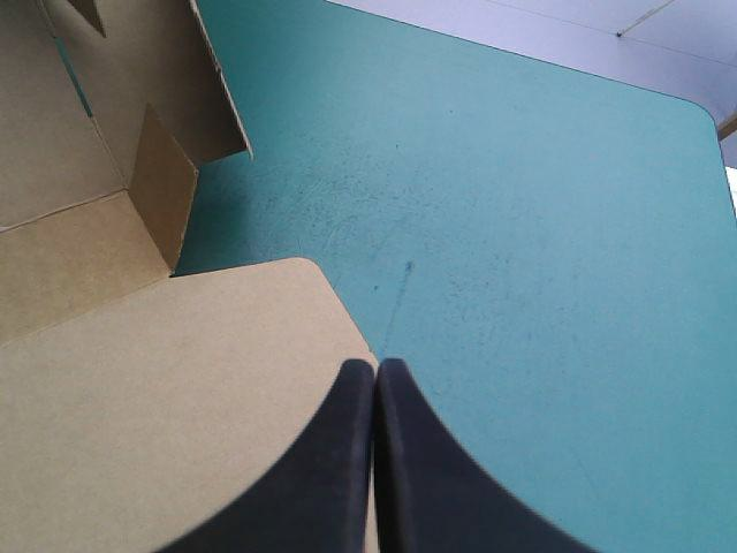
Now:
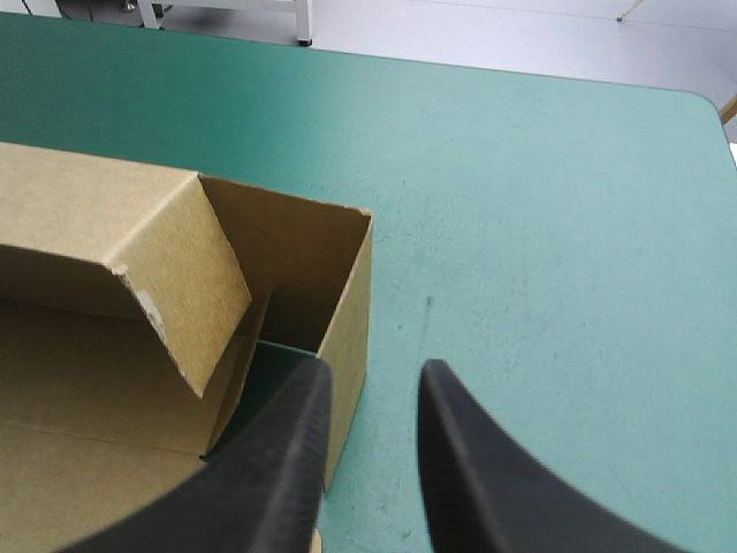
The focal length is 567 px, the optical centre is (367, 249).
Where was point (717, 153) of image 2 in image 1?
[711, 164]
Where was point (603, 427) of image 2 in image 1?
[569, 411]
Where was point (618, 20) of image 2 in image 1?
[618, 35]
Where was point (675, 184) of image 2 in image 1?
[666, 186]
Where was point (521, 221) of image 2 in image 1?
[510, 200]
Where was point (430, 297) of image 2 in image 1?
[410, 263]
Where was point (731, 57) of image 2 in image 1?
[722, 88]
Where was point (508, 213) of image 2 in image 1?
[499, 191]
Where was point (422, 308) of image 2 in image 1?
[401, 272]
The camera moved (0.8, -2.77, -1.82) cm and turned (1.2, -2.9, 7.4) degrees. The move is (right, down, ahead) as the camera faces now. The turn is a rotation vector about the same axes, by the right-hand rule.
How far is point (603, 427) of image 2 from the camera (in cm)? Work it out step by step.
In image 1: (569, 411)
Lens distortion: small
Corrected for the turn = (569, 411) rotated by (-1.2, 2.9, -7.4) degrees = (624, 397)
Disparity in y = 397 - 427 = -30 px
Pixels from centre = 397 - 249 = 148 px
Depth = (focal length * move down - pixels from centre * move ahead) / disparity = (567 * (-2.77) - 148 * (-1.82)) / (-30) = (-1570.59 - (-269.36)) / (-30) = -1301.23 / (-30) = 43.4 cm
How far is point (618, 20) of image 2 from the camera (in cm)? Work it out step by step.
In image 1: (618, 35)
Lens distortion: small
Corrected for the turn = (618, 35) rotated by (-1.2, 2.9, -7.4) degrees = (621, 11)
Disparity in y = 11 - 20 = -9 px, too small to triangulate
Estimated depth: about 240.3 cm
